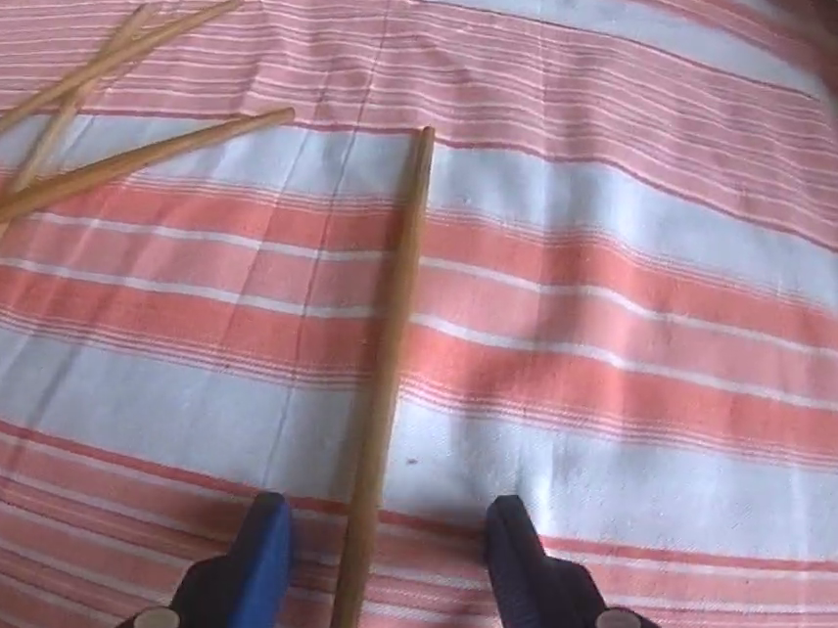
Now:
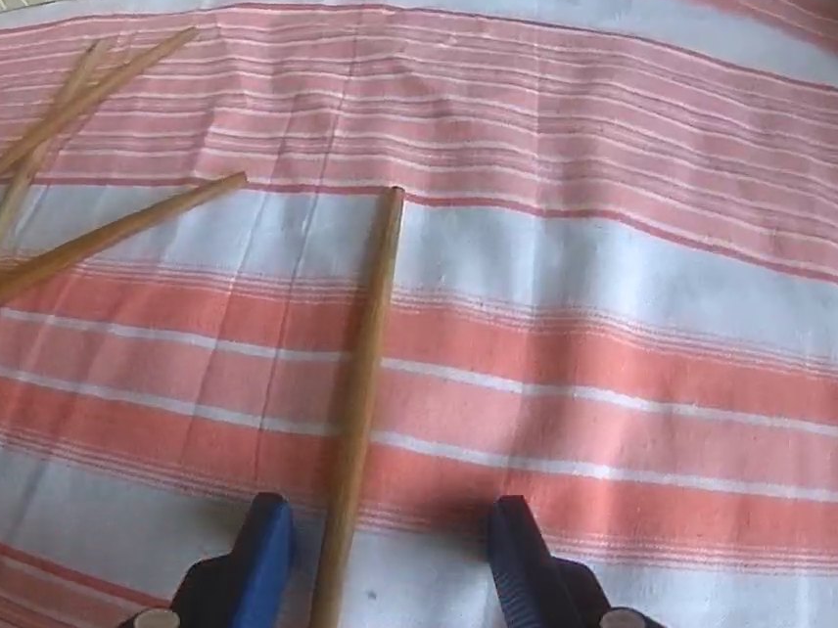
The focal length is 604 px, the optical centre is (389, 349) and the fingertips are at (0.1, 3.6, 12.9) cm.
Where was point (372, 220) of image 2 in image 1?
[407, 152]
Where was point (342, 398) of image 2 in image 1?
[384, 286]
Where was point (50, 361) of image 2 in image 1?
[93, 258]
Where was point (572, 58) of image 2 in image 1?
[570, 49]
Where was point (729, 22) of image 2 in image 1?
[704, 34]
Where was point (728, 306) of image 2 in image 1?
[710, 243]
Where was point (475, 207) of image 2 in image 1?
[494, 150]
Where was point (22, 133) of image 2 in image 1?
[67, 73]
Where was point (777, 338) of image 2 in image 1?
[752, 272]
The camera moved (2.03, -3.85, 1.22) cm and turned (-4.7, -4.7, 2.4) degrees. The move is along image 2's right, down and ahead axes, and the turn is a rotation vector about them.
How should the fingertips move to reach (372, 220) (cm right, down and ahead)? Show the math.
Same point in image 1: (407, 152)
Lens distortion: small
Corrected for the turn = (407, 152) rotated by (4.7, 4.7, -2.4) degrees = (449, 93)
Shift in y = 93 − 220 = -127 px
Pixels from centre = 93 − 349 = -256 px
Depth = (focal length × move down − pixels from centre × move ahead) ÷ shift = (604 × (-3.85) − (-256) × 1.22) ÷ (-127) = (-2325.4 − (-312.32)) ÷ (-127) = -2013.08 ÷ (-127) = 15.9 cm
Right of the camera = (x − centre x) × depth ÷ focal length = (372 − 389) × 15.9 ÷ 604 = -0.4 cm
Down from the camera = (y − centre y) × depth ÷ focal length = (220 − 349) × 15.9 ÷ 604 = -3.4 cm
From the fingertips = (right, down, depth) − fingertips = (-0.4, -3.4, 15.9) − (0.1, 3.6, 12.9) = (-0.5, -7.0, 3.0) cm
If I closed now, would that point be between the fingertips? no
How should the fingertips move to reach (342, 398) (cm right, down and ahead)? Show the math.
Same point in image 1: (384, 286)
Lens distortion: small
Corrected for the turn = (384, 286) rotated by (4.7, 4.7, -2.4) degrees = (430, 234)
Shift in y = 234 − 398 = -164 px
Pixels from centre = 234 − 349 = -115 px
Depth = (focal length × move down − pixels from centre × move ahead) ÷ shift = (604 × (-3.85) − (-115) × 1.22) ÷ (-164) = (-2325.4 − (-140.3)) ÷ (-164) = -2185.1 ÷ (-164) = 13.3 cm
Right of the camera = (x − centre x) × depth ÷ focal length = (342 − 389) × 13.3 ÷ 604 = -1.0 cm
Down from the camera = (y − centre y) × depth ÷ focal length = (398 − 349) × 13.3 ÷ 604 = 1.1 cm
From the fingertips = (right, down, depth) − fingertips = (-1.0, 1.1, 13.3) − (0.1, 3.6, 12.9) = (-1.1, -2.5, 0.4) cm
If I closed now, would that point be between the fingertips? no
